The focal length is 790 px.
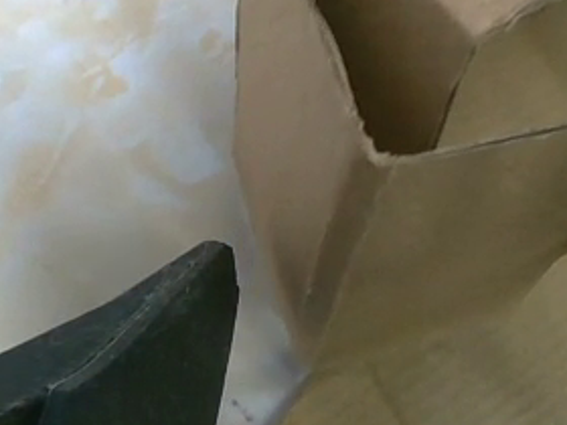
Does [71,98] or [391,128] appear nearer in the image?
[391,128]

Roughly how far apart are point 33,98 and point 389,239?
0.107 m

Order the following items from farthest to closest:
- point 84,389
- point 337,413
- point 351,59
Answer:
point 337,413 → point 351,59 → point 84,389

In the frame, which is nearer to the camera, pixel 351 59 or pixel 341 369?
pixel 351 59

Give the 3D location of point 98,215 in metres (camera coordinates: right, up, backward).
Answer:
(-0.041, 0.000, -0.184)

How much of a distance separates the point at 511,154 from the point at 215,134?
0.340 ft

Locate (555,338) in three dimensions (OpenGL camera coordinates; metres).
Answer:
(0.066, -0.031, -0.187)

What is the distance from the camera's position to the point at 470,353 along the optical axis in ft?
0.600

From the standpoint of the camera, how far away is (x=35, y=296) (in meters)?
0.177

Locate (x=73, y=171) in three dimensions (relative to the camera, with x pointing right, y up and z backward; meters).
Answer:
(-0.046, 0.010, -0.186)

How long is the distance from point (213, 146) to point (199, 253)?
0.192 feet

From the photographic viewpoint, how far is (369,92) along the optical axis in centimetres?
10.7

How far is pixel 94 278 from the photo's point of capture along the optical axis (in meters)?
0.180

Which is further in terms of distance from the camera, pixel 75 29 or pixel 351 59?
pixel 75 29

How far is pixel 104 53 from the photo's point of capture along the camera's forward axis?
7.70 inches

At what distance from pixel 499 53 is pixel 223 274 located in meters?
0.111

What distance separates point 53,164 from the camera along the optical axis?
7.29 inches

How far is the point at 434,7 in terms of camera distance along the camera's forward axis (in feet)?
0.293

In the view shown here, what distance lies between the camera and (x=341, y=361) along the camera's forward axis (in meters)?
0.170

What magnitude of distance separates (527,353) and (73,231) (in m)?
0.107

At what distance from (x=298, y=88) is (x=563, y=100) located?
0.401 ft

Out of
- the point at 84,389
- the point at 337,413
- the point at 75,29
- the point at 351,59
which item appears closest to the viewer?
the point at 84,389

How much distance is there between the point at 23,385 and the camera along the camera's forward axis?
87 millimetres
